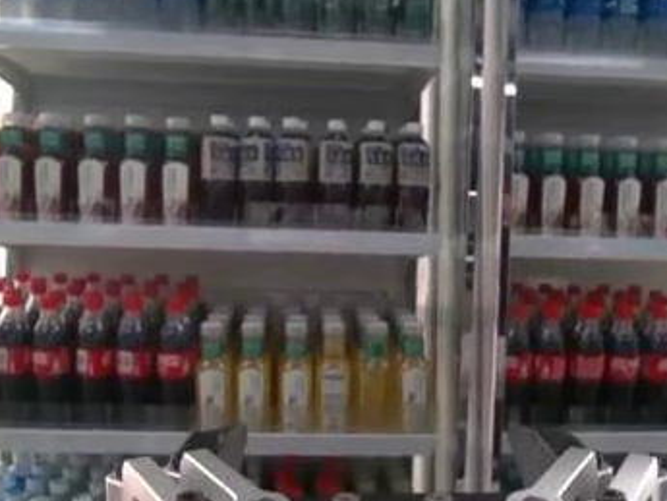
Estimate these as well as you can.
Input: What depth does the camera see point column 109, row 465 at? Report lengths in metres.
Output: 1.27m
Input: Camera-to-point column 138, row 31 range? Report lengths in metres.
Output: 1.18m
Input: how far away is point column 16, row 329 from the camera in this shot
Report lengths in metres.
Output: 1.10m
Input: Is the gap between the camera and point column 308, row 82 smaller than 1m? True or false?
Output: false
Input: Next, the distance between point column 308, row 82 and point column 437, row 35. Report lengths in metres.
Output: 0.28m
Input: What's the range from the camera to point column 437, row 35? Report lengths in metres.
Output: 1.23m
Input: Report the depth value at point column 78, row 436. Report lengths in metres.
Output: 1.09m
